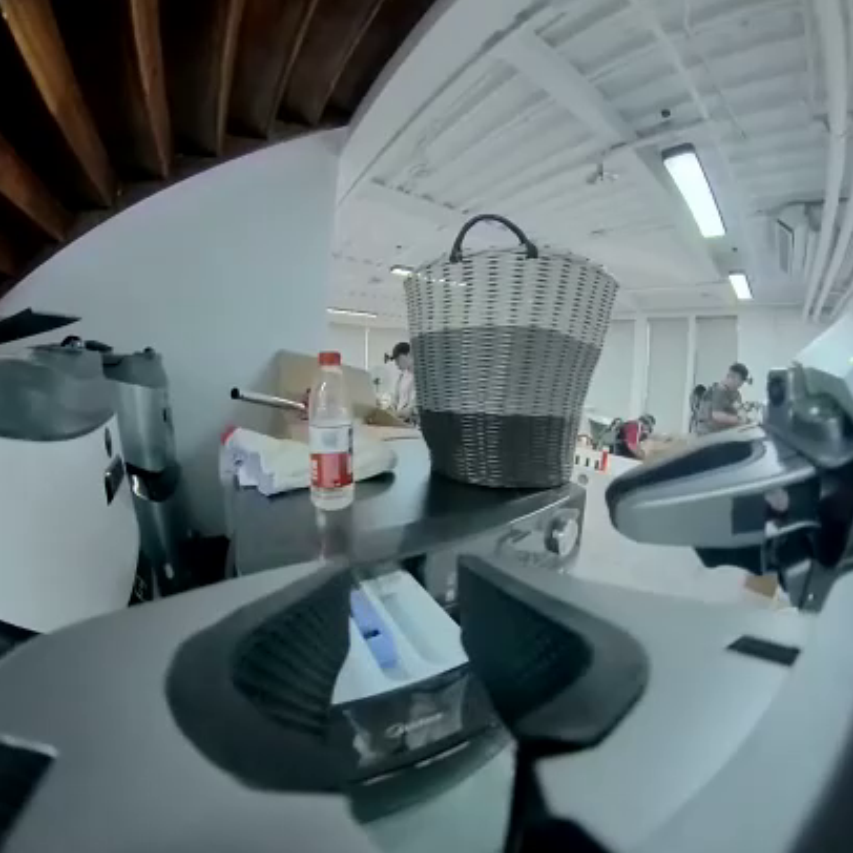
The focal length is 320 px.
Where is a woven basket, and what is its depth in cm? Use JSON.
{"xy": [507, 326], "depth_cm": 49.9}
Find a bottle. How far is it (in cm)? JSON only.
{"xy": [328, 408], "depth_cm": 42.5}
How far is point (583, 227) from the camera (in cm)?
268.5
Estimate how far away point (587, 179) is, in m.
1.50
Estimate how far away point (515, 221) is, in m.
2.82
